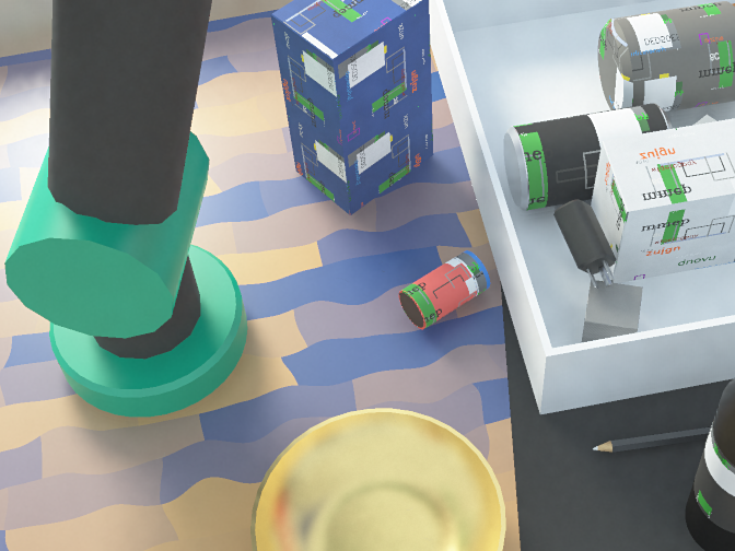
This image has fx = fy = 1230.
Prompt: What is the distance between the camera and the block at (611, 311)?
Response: 33.9 in

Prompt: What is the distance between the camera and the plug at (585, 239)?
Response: 33.8 in

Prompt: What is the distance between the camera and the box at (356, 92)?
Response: 34.9 in

